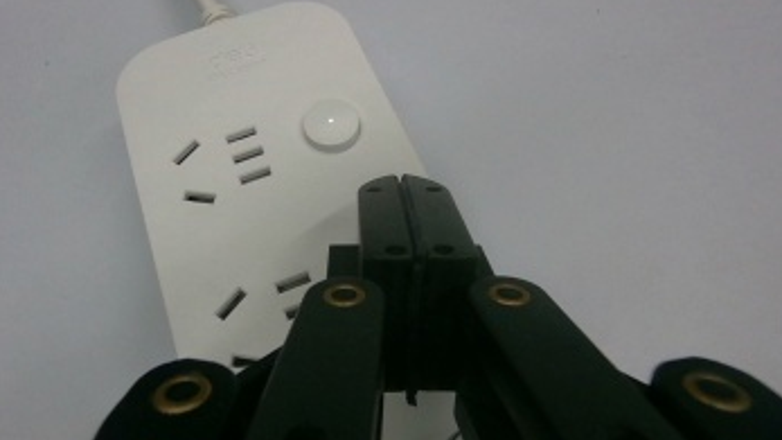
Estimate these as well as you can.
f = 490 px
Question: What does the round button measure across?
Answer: Somewhere near 15 mm.

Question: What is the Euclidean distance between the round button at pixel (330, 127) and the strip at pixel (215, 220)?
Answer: roughly 37 mm

